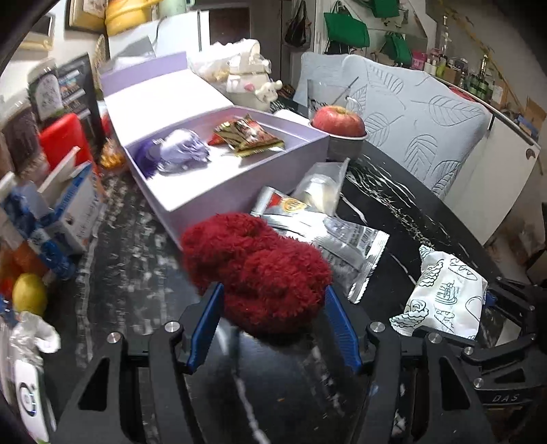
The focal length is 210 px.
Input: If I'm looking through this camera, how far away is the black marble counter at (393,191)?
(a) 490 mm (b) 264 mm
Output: b
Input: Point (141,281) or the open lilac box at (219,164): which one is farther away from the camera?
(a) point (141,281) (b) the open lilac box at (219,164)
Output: b
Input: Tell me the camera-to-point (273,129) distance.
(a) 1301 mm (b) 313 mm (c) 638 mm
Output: b
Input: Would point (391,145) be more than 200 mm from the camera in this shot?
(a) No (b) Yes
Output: b
